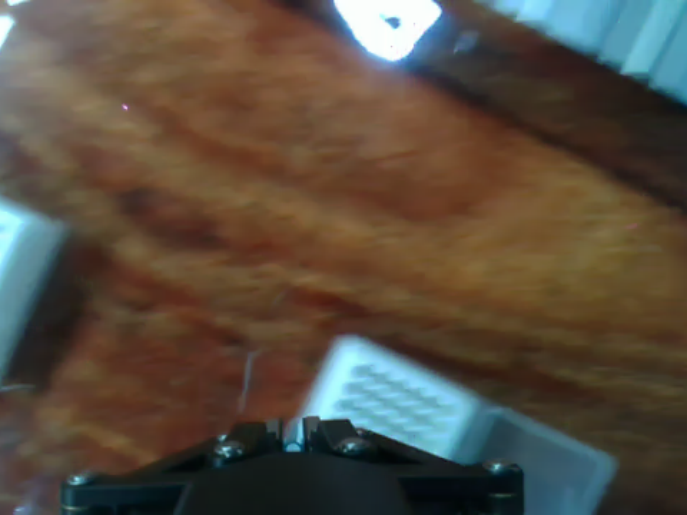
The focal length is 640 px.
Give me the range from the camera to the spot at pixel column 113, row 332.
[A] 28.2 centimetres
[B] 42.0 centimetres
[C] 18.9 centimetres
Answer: B
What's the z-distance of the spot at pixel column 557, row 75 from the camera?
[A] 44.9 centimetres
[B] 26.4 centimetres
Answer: A
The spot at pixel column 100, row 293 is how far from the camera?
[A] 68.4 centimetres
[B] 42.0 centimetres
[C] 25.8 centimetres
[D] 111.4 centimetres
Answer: B
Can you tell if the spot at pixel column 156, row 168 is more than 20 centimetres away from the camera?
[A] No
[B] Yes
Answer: B
